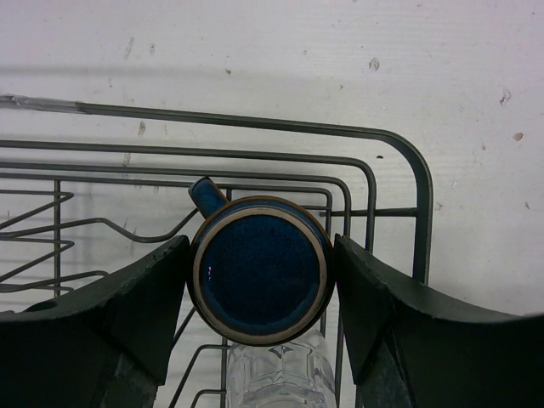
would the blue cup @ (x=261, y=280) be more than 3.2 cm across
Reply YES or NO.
YES
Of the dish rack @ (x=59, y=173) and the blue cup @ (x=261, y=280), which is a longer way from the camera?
The dish rack is farther.
